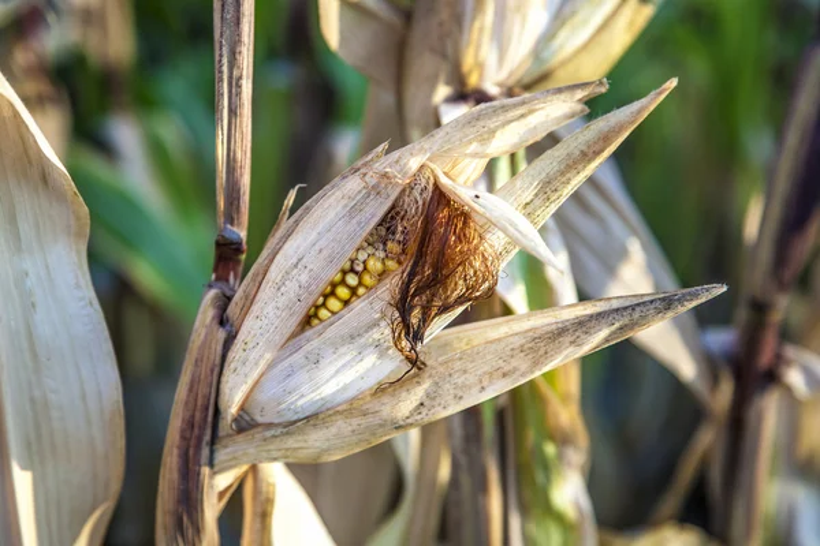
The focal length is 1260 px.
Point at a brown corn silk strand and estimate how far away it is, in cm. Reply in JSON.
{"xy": [440, 273], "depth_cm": 53.1}
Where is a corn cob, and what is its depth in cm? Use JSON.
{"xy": [357, 275], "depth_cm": 54.2}
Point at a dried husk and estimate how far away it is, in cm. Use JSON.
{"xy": [457, 376], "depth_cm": 55.0}
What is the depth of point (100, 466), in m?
0.60
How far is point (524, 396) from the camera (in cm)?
72.1
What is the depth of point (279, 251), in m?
0.54
